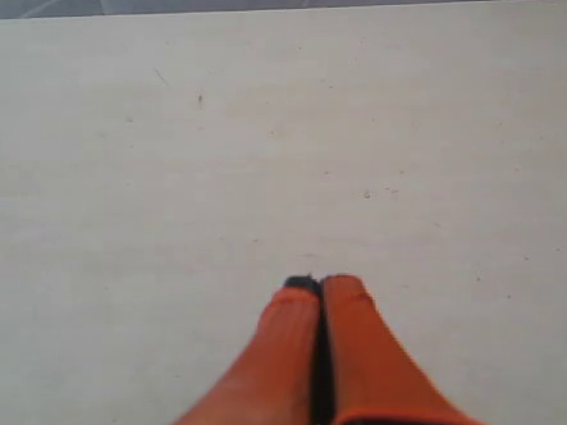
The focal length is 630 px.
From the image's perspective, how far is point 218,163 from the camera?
44.6cm

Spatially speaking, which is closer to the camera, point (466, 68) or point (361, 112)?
point (361, 112)

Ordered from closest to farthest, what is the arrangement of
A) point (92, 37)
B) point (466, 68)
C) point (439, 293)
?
point (439, 293) → point (466, 68) → point (92, 37)

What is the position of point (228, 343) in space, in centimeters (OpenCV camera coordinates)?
(-2.7, 6.6, 33.0)

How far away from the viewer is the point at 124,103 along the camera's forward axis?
0.52 metres

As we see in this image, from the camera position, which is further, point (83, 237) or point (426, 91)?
point (426, 91)

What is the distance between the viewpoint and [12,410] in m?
0.31

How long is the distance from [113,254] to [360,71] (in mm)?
269

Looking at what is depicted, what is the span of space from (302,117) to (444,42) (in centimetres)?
18.0

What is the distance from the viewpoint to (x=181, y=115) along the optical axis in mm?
498

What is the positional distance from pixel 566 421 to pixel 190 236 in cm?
22.5

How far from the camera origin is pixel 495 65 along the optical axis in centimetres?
53.1

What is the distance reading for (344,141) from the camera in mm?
457

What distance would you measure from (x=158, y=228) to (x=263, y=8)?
1.437 feet

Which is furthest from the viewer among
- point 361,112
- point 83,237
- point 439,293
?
point 361,112

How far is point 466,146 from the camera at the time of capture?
0.44 m

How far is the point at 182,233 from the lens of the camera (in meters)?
0.39

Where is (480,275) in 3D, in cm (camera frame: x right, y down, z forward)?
(11.0, 3.5, 35.2)

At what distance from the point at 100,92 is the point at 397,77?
249 millimetres

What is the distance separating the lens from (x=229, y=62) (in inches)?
22.22

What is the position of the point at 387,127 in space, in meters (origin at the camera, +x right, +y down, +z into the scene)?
(0.078, -0.064, 0.469)

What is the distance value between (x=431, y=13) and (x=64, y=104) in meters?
0.36
